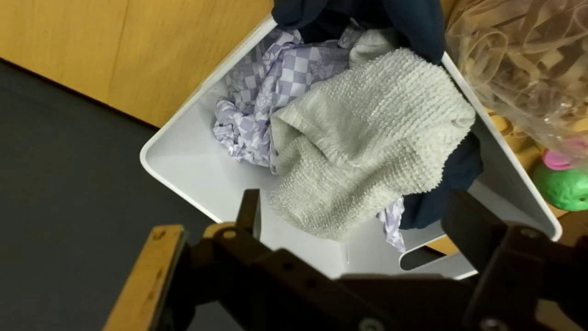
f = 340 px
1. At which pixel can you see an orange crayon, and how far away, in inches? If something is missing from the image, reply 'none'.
none
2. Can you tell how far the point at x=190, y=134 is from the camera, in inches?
The photo places the point at x=190, y=134 at a depth of 16.9 inches.
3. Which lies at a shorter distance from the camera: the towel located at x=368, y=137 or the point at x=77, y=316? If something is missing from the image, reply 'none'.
Of the towel located at x=368, y=137 and the point at x=77, y=316, the shallower in depth is the towel located at x=368, y=137.
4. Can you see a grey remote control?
Nope.
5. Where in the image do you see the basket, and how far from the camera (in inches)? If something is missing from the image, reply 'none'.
x=197, y=151, 16.7 inches
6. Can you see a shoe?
Nope.
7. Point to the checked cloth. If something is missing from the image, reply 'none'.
x=291, y=69
